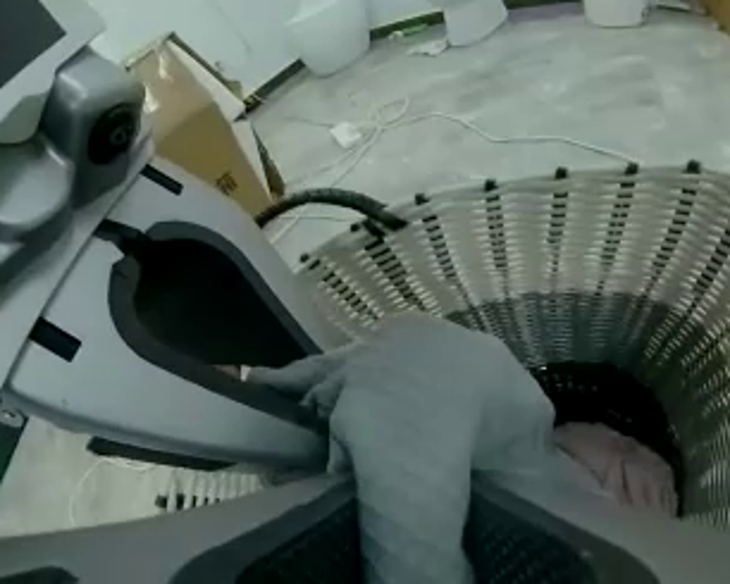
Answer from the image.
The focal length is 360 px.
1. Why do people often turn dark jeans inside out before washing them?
It helps keep the colour on the outside from fading.
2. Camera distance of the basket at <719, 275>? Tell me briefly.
17.8 centimeters.
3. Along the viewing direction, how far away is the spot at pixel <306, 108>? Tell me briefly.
Maybe 194.7 centimeters.
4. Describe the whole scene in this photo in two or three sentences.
A grey and black device reaches in from the left and bottom, with a pale grey, cloth-like shape in the middle of the view. To the right is a large woven basket with some pinkish fabric inside. Behind them are a cardboard box, white cables on a pale floor and some white containers near the wall.
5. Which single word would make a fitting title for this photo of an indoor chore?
Laundry
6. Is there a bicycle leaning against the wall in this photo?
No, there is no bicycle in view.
